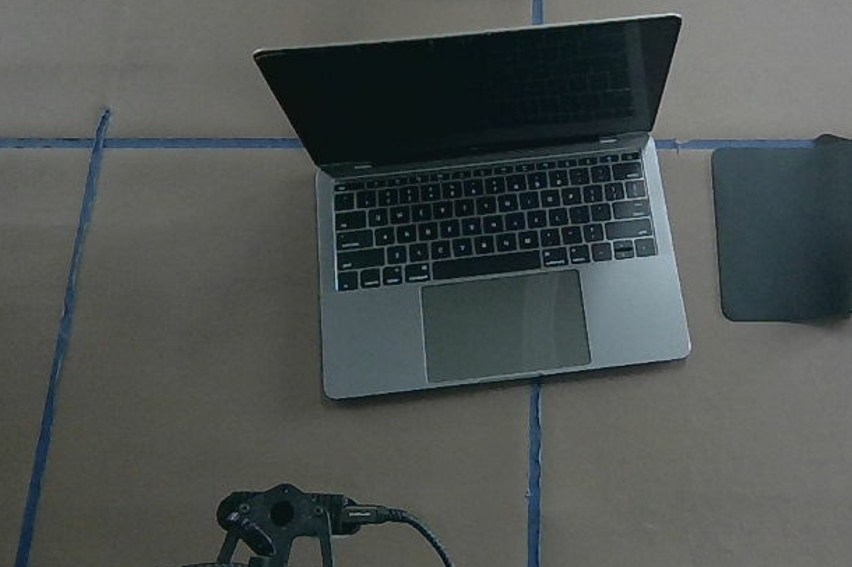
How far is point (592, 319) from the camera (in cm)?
83.1
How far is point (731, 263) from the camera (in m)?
0.86
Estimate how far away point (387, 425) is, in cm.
80.3
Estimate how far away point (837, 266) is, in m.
0.85
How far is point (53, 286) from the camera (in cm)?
84.6
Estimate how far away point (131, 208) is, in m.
0.87
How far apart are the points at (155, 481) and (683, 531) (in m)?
0.43
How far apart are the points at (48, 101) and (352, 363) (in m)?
0.39
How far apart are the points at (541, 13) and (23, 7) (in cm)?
49.9
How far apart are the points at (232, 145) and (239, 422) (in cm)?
25.8
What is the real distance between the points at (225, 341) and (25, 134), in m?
0.28
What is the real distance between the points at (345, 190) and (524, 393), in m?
0.24
